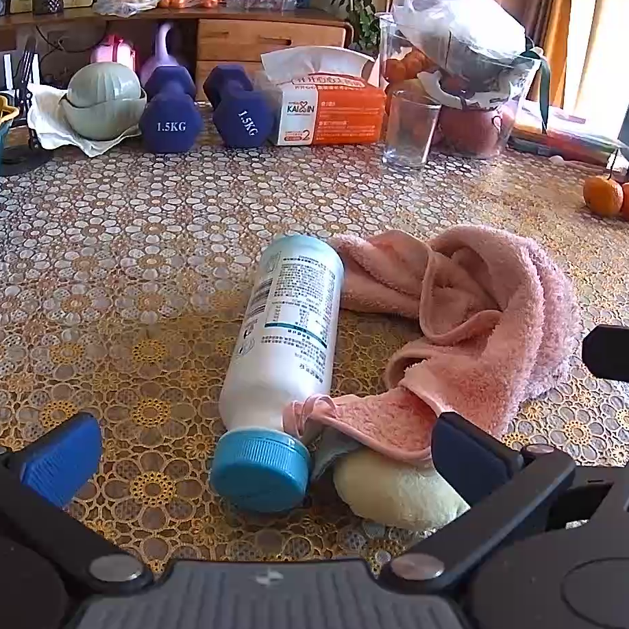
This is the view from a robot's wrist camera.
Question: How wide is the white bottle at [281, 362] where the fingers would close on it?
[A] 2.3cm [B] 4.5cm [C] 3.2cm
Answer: [B]

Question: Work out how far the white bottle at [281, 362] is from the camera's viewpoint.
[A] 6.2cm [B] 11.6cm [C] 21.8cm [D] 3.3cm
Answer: [C]

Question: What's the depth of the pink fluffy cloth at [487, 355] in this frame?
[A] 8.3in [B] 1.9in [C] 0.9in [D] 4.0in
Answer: [A]

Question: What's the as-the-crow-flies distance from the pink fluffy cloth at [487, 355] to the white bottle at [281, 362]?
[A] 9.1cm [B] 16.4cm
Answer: [A]

